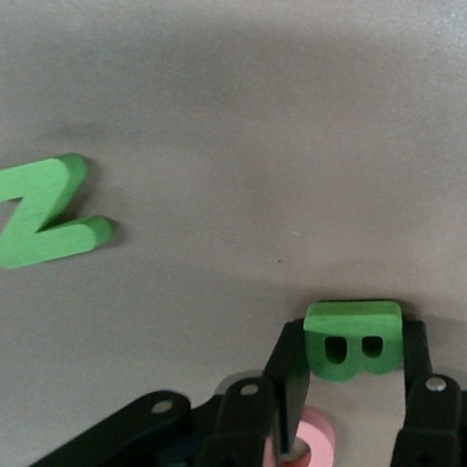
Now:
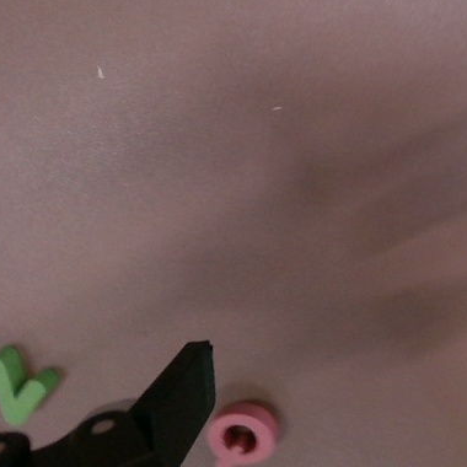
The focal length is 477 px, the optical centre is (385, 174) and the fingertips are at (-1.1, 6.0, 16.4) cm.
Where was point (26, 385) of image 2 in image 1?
[68, 224]
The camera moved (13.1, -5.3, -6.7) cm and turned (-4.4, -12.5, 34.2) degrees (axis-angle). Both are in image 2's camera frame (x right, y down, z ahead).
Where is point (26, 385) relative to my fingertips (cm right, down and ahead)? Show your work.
Match in image 1: (68, 224)
Lens distortion: small
Corrected for the turn = (68, 224) rotated by (4.4, 12.5, -34.2) degrees = (260, 308)
Disparity in x = 260 - 26 = 234 px
Pixels from centre = 260 - 385 = -125 px
Depth = (focal length * move right - pixels from centre * move ahead) / disparity = (477 * 13.1 - (-125) * (-6.7)) / 234 = (6248.7 - 837.5) / 234 = 5411.2 / 234 = 23.1 cm
Right of the camera ≈ -17.6 cm
Down from the camera ≈ 10.4 cm
Offset = (right, down, depth) - fingertips = (-17.6, 10.4, 23.1) - (-1.1, 6.0, 16.4) = (-16.5, 4.4, 6.7) cm
Is that point where the fingertips would close? no
